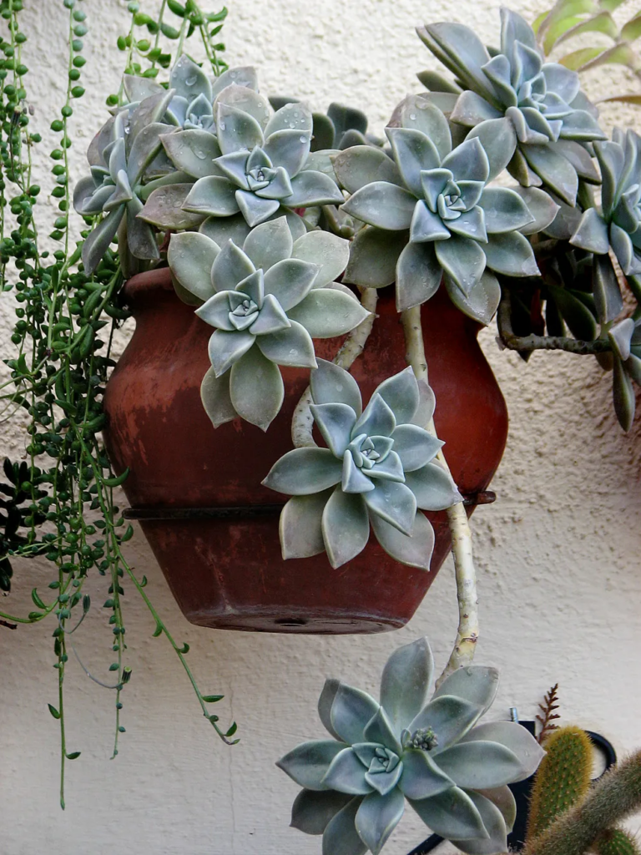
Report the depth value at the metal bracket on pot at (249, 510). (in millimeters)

The metal bracket on pot at (249, 510) sits about 700 millimeters away.

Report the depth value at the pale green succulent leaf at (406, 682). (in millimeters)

The pale green succulent leaf at (406, 682) sits about 611 millimeters away.

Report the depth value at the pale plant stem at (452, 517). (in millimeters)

The pale plant stem at (452, 517) sits about 671 millimeters away.

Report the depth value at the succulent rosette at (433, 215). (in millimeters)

The succulent rosette at (433, 215) sits about 664 millimeters away.

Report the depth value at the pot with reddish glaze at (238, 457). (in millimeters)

The pot with reddish glaze at (238, 457) sits about 697 millimeters away.

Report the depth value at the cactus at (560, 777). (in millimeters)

The cactus at (560, 777) sits about 785 millimeters away.

